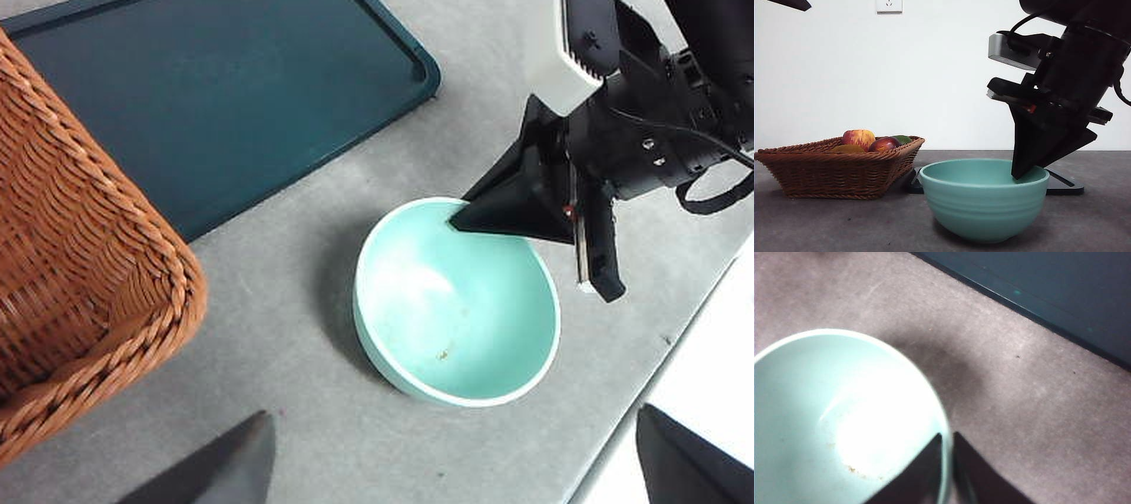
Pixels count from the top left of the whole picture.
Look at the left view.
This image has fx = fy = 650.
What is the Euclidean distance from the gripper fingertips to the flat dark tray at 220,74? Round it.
36 cm
